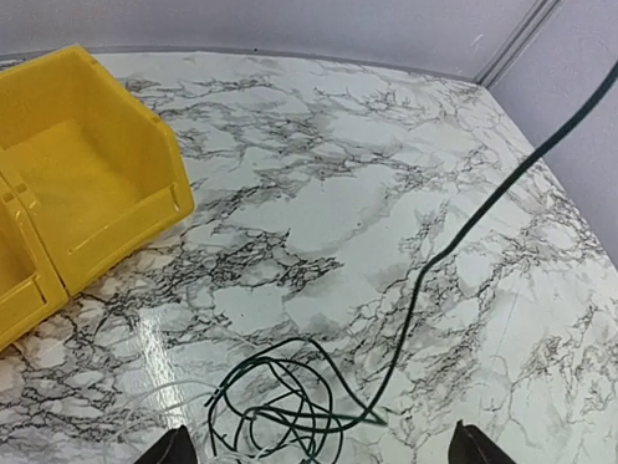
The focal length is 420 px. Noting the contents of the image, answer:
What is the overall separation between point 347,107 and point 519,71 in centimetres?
49.9

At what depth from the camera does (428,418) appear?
0.322 m

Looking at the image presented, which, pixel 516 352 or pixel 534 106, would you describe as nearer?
pixel 516 352

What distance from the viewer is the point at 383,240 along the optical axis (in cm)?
41.9

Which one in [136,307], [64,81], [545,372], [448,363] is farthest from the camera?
[545,372]

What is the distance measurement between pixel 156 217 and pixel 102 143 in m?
0.106

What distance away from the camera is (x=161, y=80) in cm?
43.1

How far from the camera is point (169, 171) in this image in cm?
30.0

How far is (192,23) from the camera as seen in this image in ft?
1.573

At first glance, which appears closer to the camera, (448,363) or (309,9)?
(448,363)

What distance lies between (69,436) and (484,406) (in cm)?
34.7

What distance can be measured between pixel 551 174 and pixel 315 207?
54.0cm

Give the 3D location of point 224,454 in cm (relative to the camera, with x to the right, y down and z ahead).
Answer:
(-5.7, 14.9, 25.1)

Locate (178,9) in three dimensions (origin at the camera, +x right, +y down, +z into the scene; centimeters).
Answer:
(-16.2, -27.4, 45.3)

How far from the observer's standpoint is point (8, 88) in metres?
0.264

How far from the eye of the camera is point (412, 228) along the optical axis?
447 millimetres

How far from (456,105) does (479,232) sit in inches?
11.50

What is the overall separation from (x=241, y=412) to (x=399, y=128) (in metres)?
0.424

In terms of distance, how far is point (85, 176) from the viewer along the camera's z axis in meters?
0.325

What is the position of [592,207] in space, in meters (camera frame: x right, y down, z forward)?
(0.547, -0.049, 0.683)

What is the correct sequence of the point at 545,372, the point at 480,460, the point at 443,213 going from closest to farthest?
the point at 480,460
the point at 545,372
the point at 443,213

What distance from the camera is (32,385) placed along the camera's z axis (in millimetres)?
224

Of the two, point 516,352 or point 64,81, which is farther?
point 516,352
